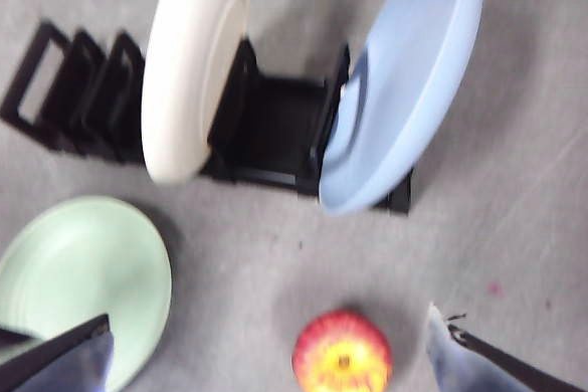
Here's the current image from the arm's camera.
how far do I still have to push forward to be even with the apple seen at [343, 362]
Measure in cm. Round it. 14 centimetres
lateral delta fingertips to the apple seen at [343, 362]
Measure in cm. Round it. 5 centimetres to the right
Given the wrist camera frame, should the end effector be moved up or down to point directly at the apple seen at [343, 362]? down
